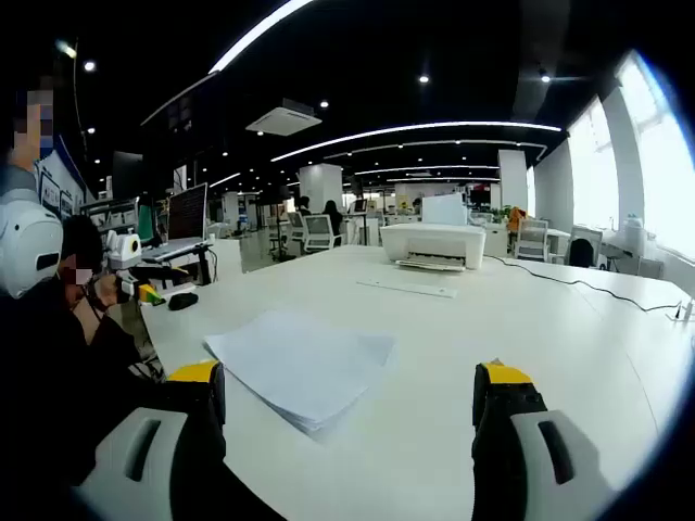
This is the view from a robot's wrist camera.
point <395, 219> vs point <447, 380>, which is further away
=> Point <395, 219>.
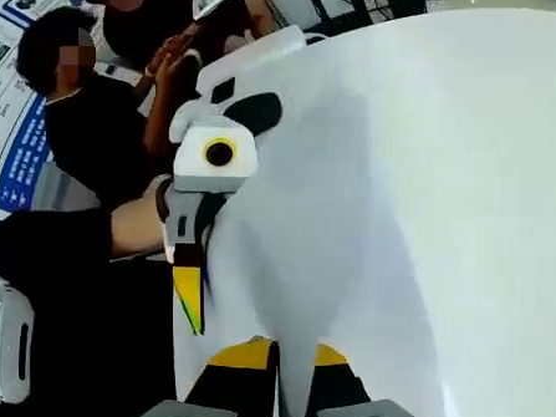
point <433, 111> vs point <430, 239>, which is further away
=> Point <433, 111>.
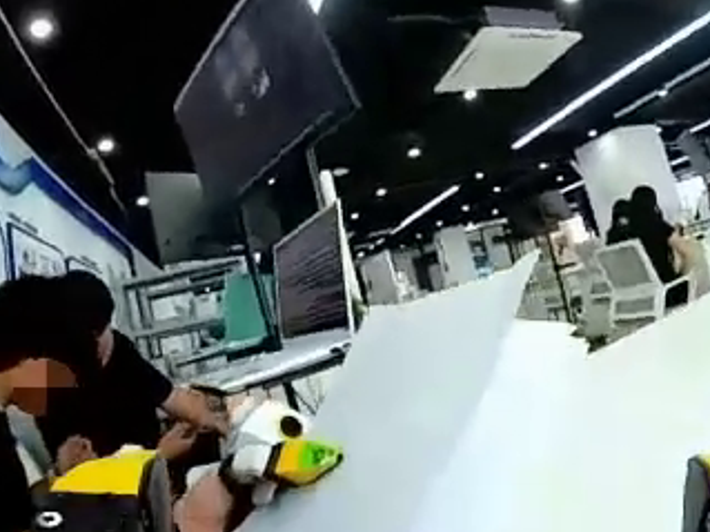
point <568, 5> vs point <185, 281>, which is further away
=> Point <185, 281>.
